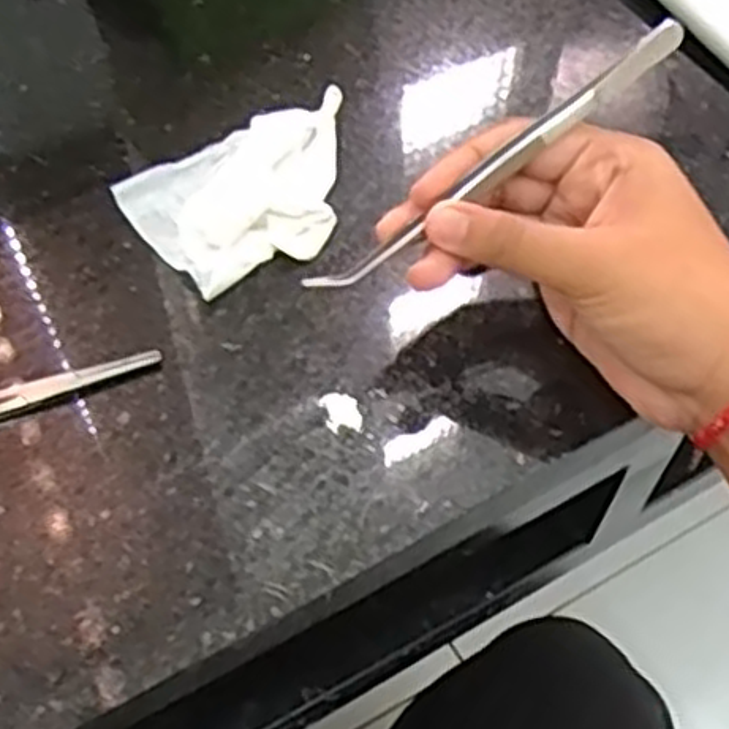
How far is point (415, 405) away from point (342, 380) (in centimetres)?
2.7

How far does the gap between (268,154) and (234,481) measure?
0.457ft

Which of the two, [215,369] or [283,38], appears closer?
[215,369]

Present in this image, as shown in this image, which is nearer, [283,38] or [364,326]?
[364,326]

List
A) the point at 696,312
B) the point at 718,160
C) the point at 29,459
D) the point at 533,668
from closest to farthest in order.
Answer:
1. the point at 696,312
2. the point at 29,459
3. the point at 718,160
4. the point at 533,668

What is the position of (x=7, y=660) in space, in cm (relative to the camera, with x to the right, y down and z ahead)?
(-10.8, 8.9, 30.2)

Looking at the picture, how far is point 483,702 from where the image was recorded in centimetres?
63.2

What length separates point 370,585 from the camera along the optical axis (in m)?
0.326

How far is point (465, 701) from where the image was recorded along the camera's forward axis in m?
0.649

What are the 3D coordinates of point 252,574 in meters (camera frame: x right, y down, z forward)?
(-0.035, 0.066, 0.317)

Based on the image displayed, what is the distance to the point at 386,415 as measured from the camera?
350 mm

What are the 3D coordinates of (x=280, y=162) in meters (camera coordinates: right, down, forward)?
(-0.034, -0.081, 0.399)

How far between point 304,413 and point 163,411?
0.162 feet

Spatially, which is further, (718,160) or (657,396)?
(718,160)

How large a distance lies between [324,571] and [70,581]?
0.263 feet

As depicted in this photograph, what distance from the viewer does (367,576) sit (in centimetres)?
32.3

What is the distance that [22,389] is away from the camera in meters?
0.349

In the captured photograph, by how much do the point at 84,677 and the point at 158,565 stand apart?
0.131ft

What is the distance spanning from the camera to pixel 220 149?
40.4 cm

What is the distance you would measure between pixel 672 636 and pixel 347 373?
0.829 m

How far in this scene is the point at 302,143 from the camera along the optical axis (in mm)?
405

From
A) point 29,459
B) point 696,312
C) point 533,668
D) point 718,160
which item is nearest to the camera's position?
point 696,312

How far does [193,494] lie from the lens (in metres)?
0.332
